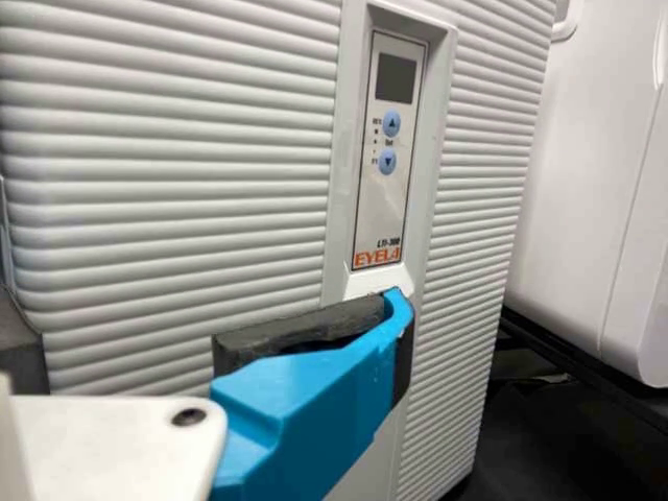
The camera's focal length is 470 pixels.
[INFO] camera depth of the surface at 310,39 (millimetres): 191
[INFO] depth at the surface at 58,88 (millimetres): 145
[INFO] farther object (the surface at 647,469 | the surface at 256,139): surface at 647,469
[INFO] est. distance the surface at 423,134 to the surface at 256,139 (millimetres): 101
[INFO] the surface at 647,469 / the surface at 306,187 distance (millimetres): 453
